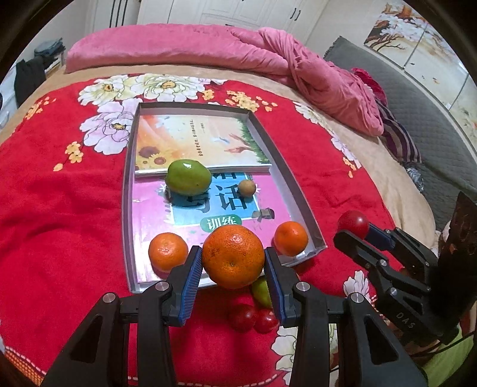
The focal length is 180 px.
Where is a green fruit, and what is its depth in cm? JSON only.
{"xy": [187, 178], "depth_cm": 19.5}
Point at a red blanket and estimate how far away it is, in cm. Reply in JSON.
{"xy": [78, 206], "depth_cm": 16.5}
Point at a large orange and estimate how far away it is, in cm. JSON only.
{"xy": [290, 238], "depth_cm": 19.7}
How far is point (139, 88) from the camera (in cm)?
31.1
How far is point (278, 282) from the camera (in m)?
0.084
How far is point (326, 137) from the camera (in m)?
0.428
